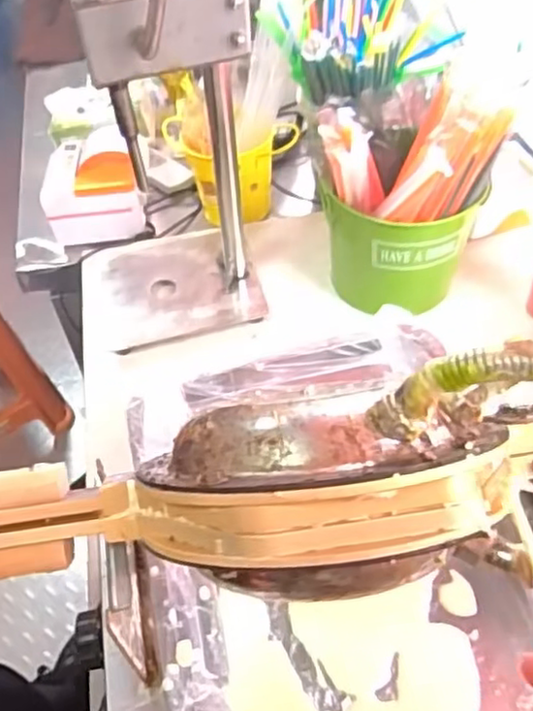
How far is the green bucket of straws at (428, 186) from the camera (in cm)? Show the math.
Endpoints: (410, 85), (410, 311)
Actual span ≈ 21.9 cm
Span in the image = 311 − 85 = 226 px
Focal length ≈ 670 px
Depth = focal length × actual span ÷ span in the image = 670 × 21.9 ÷ 226 = 64.9 cm
